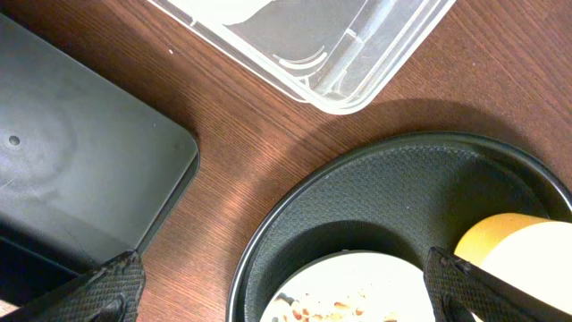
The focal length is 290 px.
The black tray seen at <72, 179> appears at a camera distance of 24.3 cm.
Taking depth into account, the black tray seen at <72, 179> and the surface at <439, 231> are 33.7 cm apart.
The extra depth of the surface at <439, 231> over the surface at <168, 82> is 4.9 cm.
